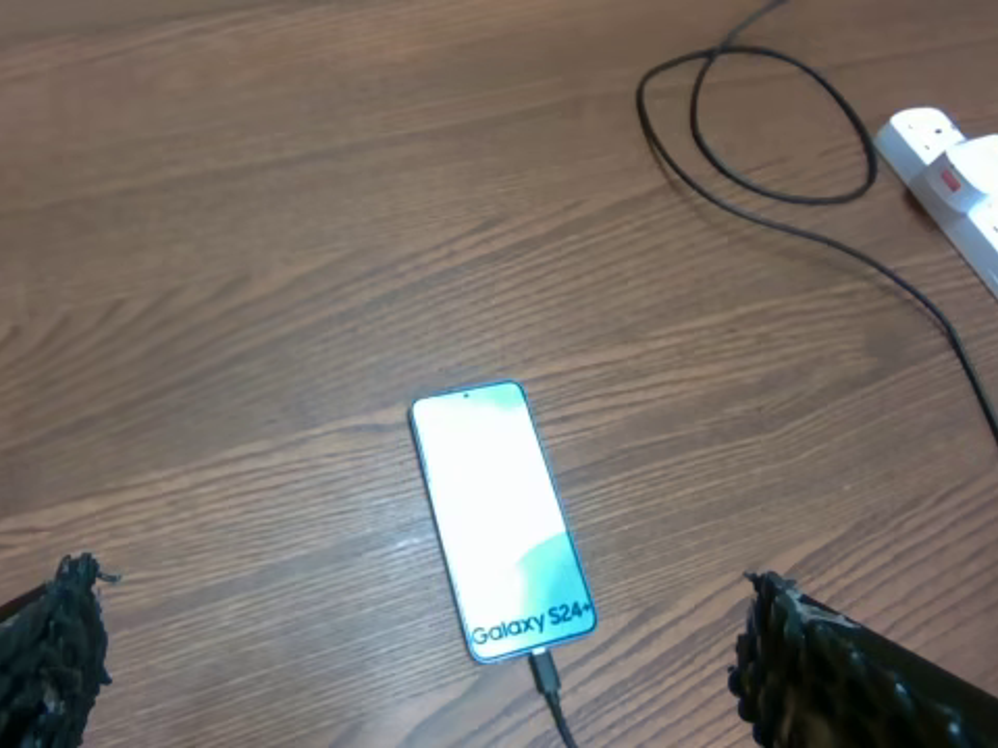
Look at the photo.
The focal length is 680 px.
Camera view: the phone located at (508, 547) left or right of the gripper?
Right.
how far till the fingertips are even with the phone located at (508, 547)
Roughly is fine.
Roughly 24 cm.
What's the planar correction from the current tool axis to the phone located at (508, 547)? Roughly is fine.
5 cm to the right, 19 cm down.
